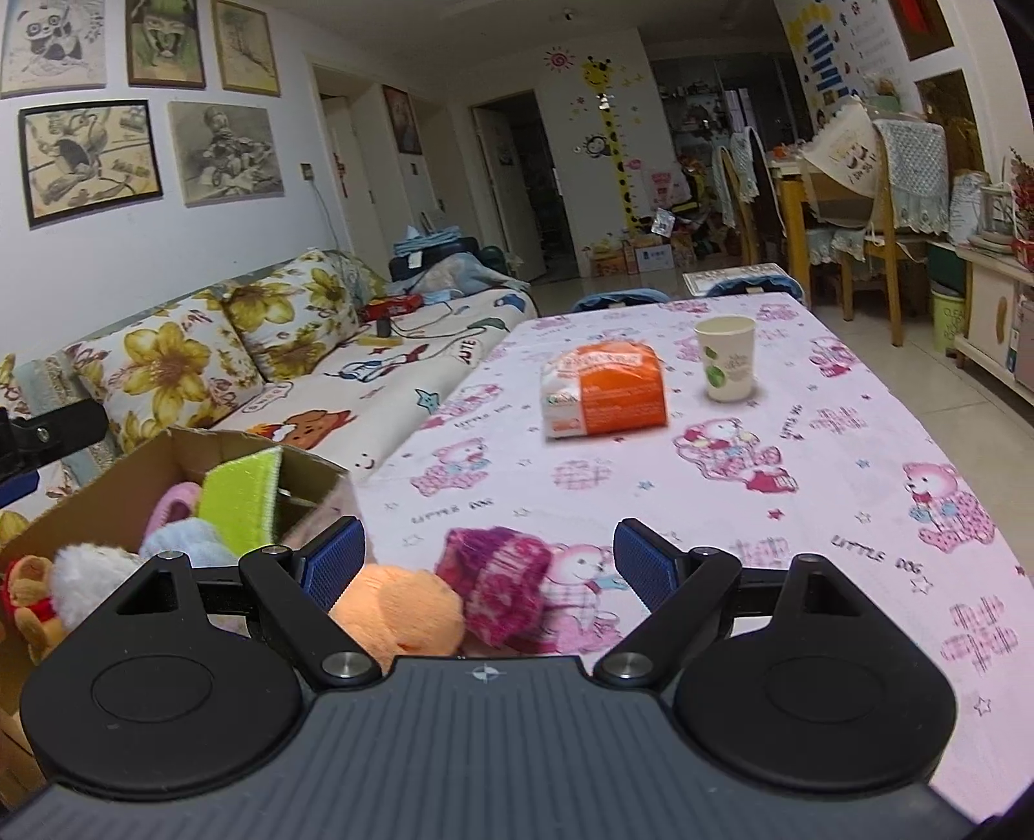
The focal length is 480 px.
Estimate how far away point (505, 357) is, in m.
0.719
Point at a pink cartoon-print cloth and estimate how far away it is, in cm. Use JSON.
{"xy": [824, 464], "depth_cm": 28.1}
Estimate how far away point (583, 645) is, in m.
0.217
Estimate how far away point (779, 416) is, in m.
0.358
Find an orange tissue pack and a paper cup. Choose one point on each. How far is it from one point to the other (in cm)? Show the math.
Orange tissue pack: at (598, 389), depth: about 39.7 cm
Paper cup: at (727, 339), depth: about 37.8 cm
Difference across the image: about 12.5 cm
Depth difference = 39.7 - 37.8 = 1.9 cm
Distance = sqrt(difference across the image^2 + depth difference^2) = sqrt(12.5^2 + 1.9^2) = 12.6 cm
